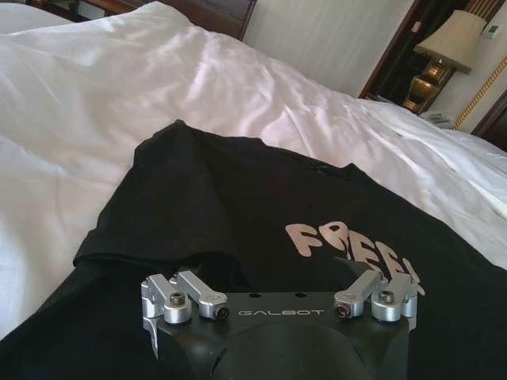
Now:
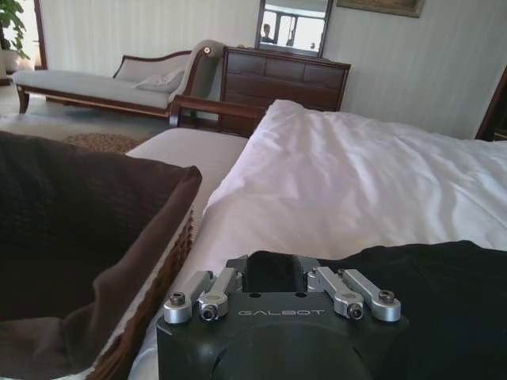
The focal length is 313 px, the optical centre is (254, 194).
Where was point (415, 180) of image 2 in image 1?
[251, 95]
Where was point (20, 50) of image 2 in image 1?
out of view
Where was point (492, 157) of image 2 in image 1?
[344, 106]
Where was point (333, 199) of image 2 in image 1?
[142, 84]
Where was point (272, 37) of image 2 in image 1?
out of view
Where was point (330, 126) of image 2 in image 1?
[204, 40]
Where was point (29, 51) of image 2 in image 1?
out of view
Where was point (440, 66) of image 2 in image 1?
[341, 25]
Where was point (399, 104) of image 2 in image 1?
[300, 54]
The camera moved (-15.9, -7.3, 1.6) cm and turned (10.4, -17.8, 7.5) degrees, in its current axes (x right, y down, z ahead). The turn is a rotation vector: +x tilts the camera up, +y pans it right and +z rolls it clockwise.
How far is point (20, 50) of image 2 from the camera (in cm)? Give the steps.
In image 1: out of view, so can't triangulate
Depth by eye ≈ 396.3 cm
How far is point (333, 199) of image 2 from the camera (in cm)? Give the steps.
In image 1: (142, 84)
Lens distortion: small
Corrected for the turn = (142, 84) rotated by (-10.4, 17.8, -7.5) degrees = (238, 157)
Parallax in x = 238 - 333 = -95 px
Pixels from centre = 238 - 254 = -16 px
Depth = (focal length * move right - pixels from centre * move ahead) / parallax = (313 * (-15.9) - (-16) * 1.6) / (-95) = (-4976.7 - (-25.6)) / (-95) = -4951.1 / (-95) = 52.1 cm
